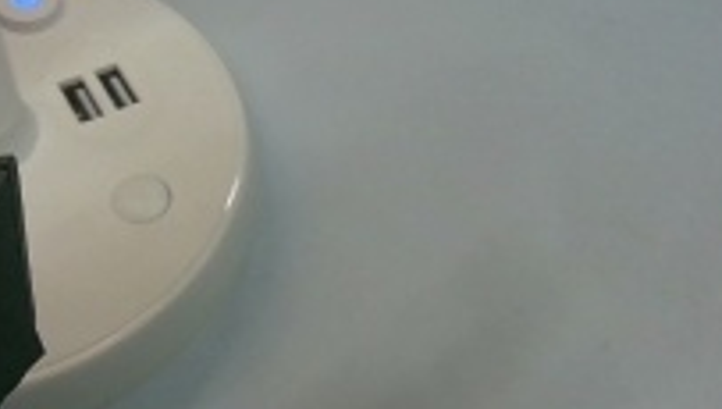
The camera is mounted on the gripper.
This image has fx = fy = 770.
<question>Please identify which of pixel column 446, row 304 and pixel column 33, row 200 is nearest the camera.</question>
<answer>pixel column 33, row 200</answer>
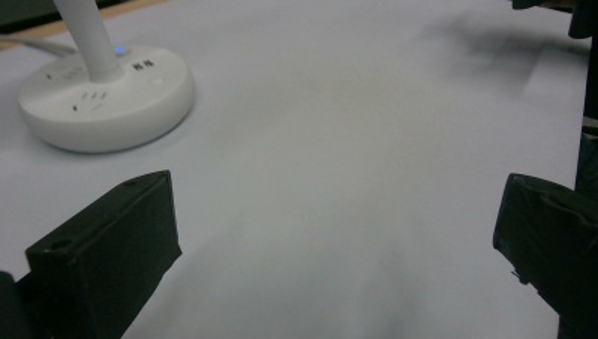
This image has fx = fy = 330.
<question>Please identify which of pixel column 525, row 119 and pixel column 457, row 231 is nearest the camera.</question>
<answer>pixel column 457, row 231</answer>
